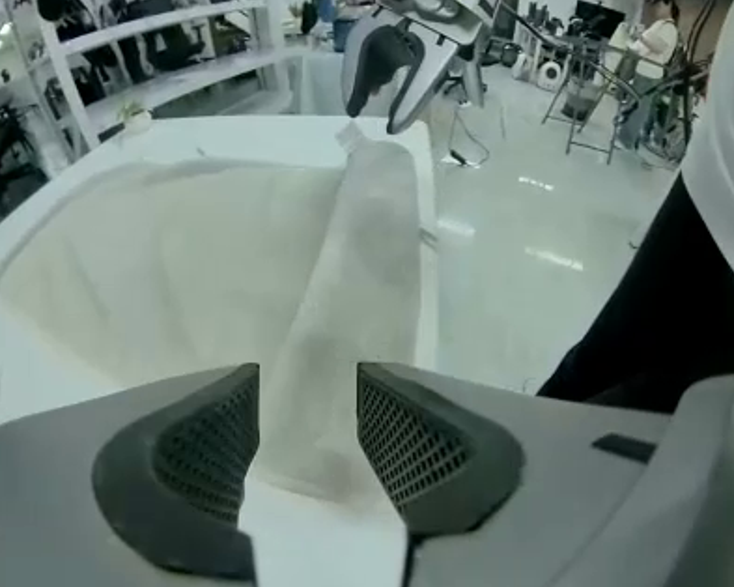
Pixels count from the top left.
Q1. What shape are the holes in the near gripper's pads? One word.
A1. Diamond

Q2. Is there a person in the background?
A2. Yes, a person is standing at the upper right.

Q3. What's nearer the camera in this picture, pixel (327, 427) or pixel (361, 81)?
A3. pixel (327, 427)

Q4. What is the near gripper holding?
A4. Nothing, its jaws are open

Q5. I'm wondering how far the spot at pixel (365, 242) is from pixel (361, 81).
A5. approx. 15.6 centimetres

Q6. What's the distance to the spot at pixel (365, 242) from the camera position?
A6. approx. 25.6 centimetres

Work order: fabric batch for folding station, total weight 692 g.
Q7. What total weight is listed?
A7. 692 g

